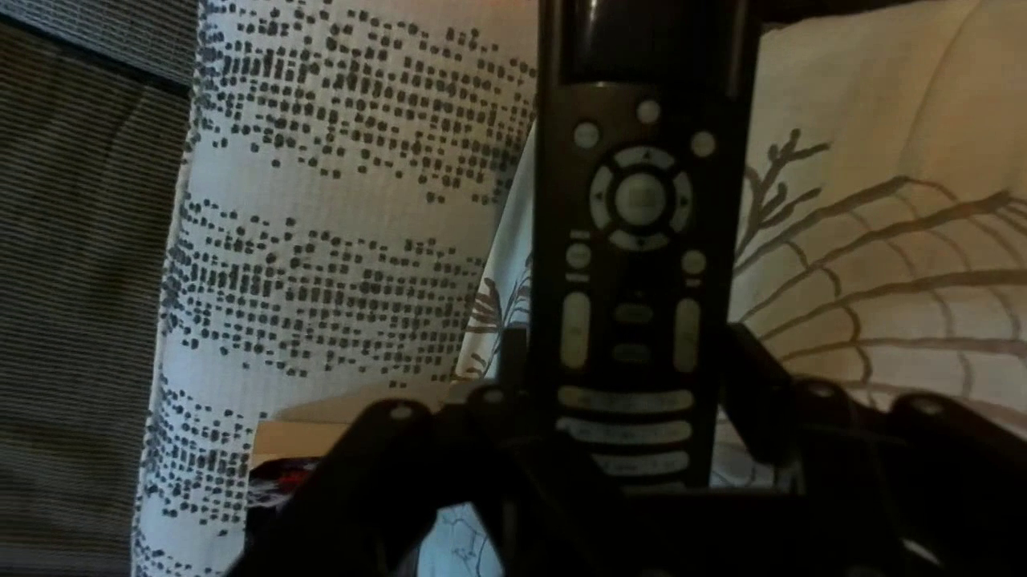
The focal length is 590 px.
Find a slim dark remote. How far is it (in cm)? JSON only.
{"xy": [647, 61], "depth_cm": 12.6}
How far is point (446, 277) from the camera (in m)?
0.354
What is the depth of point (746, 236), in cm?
22.6
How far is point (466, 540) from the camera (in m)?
0.327
